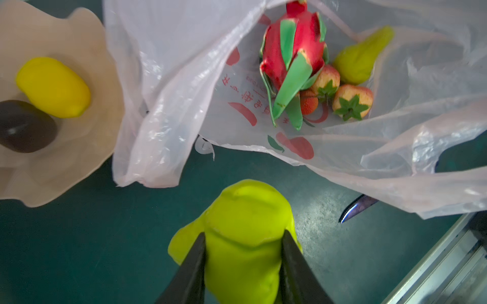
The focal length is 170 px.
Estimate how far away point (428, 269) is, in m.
0.281
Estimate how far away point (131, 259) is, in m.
0.243
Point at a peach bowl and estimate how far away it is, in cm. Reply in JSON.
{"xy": [79, 39], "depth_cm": 24.9}
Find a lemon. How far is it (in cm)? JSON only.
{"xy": [52, 86], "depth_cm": 22.6}
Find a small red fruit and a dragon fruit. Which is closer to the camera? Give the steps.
Small red fruit: pixel (308, 103), depth: about 27.4 cm
Dragon fruit: pixel (292, 52), depth: about 22.5 cm
Depths: 22.5 < 27.4
Answer: dragon fruit
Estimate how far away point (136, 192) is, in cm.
25.8
